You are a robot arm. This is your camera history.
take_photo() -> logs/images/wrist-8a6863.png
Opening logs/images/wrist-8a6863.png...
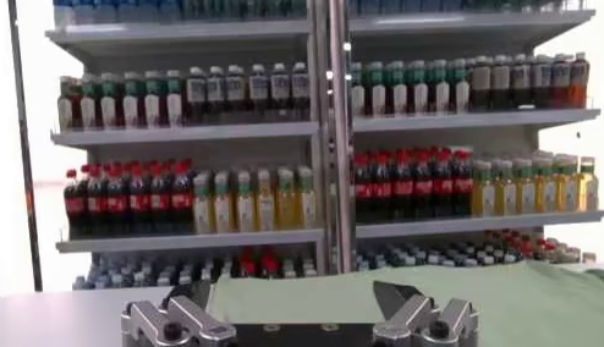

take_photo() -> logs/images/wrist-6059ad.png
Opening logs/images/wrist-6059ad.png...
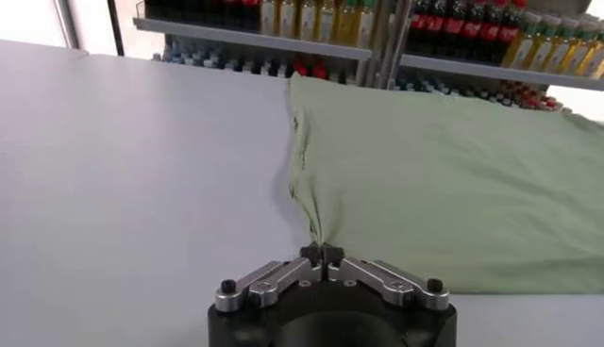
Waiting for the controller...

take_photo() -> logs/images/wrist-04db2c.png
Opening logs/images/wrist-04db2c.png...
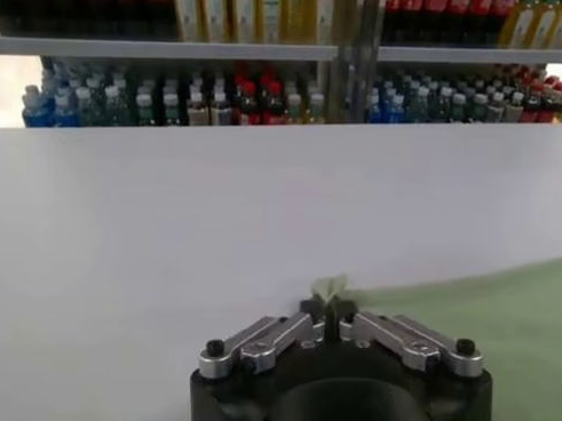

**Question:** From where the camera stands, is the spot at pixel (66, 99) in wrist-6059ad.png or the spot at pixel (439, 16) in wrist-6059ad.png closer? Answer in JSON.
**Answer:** {"estimate": "spot at pixel (66, 99) in wrist-6059ad.png"}

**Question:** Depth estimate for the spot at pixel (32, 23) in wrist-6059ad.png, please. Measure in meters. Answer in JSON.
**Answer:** {"estimate_m": 1.71}

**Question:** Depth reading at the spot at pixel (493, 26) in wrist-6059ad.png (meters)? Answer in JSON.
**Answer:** {"estimate_m": 0.91}

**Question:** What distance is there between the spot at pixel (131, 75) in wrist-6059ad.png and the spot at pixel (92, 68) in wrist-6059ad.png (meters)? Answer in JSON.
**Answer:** {"estimate_m": 0.06}

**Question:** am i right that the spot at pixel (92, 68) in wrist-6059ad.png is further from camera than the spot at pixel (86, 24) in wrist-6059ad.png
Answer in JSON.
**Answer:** {"estimate": false}

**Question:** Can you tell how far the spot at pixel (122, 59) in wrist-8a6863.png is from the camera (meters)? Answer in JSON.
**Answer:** {"estimate_m": 1.56}

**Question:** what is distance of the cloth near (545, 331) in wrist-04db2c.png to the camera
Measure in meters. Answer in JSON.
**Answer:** {"estimate_m": 0.22}

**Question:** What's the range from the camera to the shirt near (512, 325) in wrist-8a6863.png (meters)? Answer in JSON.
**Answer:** {"estimate_m": 0.47}

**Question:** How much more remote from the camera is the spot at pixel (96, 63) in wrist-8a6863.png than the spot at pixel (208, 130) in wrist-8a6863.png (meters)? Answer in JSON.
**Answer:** {"estimate_m": 0.27}

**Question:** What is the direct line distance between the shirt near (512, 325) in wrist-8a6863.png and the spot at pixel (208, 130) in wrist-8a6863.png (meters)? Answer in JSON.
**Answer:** {"estimate_m": 1.03}

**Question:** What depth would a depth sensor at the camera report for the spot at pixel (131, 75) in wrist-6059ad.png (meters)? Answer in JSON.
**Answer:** {"estimate_m": 0.46}

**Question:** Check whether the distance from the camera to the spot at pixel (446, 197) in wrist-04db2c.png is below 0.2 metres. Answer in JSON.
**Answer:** {"estimate": false}

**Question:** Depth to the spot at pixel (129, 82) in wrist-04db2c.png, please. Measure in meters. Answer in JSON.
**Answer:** {"estimate_m": 1.16}

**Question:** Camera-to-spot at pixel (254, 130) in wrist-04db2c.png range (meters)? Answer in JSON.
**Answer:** {"estimate_m": 0.42}

